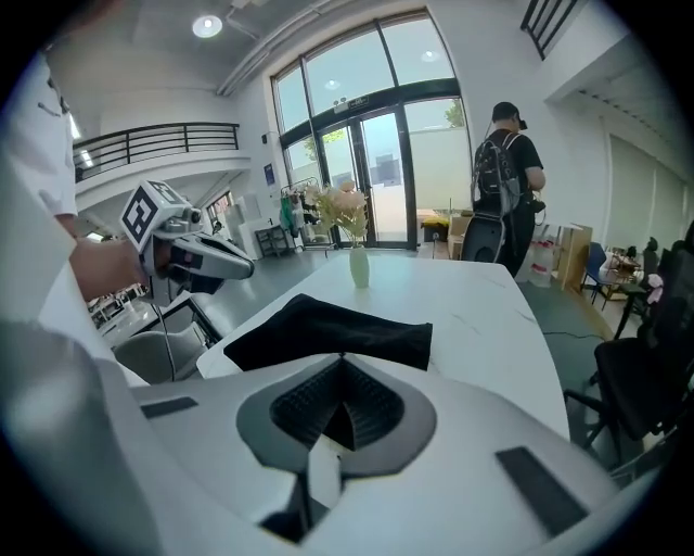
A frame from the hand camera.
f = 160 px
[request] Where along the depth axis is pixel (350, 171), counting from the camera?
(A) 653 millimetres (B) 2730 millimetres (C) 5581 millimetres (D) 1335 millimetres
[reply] (B)
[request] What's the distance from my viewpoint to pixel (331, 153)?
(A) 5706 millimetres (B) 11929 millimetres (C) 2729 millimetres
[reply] (C)
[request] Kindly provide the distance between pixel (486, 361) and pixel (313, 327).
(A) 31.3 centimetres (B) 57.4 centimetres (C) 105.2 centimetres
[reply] (A)
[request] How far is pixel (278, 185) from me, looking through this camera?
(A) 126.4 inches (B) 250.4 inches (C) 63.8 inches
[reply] (A)
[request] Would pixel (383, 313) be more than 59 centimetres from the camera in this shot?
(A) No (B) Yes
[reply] (A)
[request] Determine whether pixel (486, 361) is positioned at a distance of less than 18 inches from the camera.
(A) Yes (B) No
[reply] (A)
